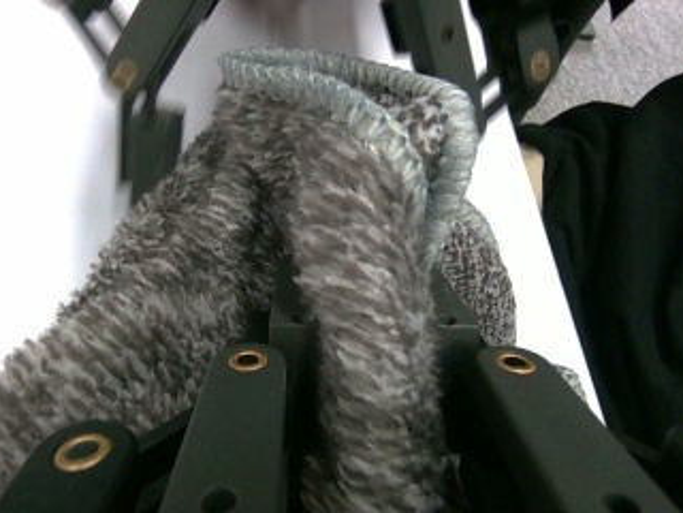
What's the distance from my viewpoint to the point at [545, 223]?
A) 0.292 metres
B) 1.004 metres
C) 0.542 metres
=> A
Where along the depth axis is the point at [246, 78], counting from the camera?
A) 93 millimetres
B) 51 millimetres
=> A
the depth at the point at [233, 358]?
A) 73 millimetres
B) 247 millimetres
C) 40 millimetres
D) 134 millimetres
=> A
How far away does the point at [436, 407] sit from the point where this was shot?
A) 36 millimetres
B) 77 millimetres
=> B
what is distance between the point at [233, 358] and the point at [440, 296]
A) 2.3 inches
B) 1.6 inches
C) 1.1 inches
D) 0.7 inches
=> B
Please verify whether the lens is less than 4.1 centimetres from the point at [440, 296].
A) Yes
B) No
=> B
